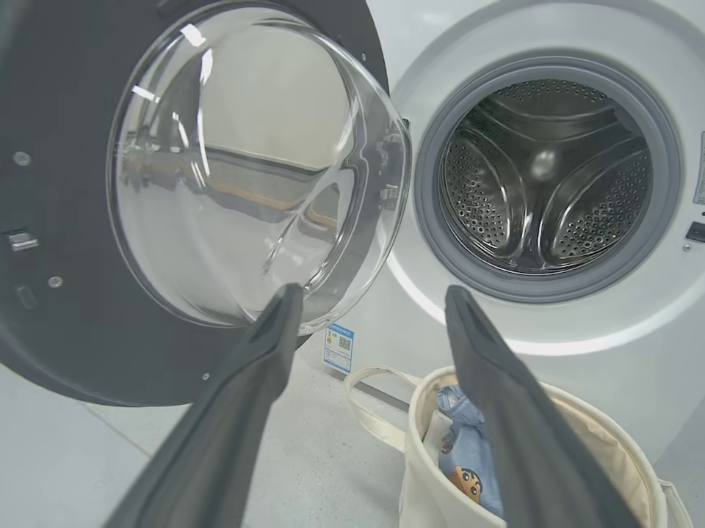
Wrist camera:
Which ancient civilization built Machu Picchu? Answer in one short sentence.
Machu Picchu was built by the Inca in the 15th century.
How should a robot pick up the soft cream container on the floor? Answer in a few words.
Lift it by its handles.
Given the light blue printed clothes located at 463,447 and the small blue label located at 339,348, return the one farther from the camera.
The small blue label
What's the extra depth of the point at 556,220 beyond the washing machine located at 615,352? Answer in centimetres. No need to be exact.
~33 centimetres
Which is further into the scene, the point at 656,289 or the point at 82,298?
The point at 656,289
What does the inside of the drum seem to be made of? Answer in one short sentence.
It seems to be made of shiny, perforated metal.
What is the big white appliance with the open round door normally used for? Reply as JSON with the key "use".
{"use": "washing clothes"}
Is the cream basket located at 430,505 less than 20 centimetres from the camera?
No
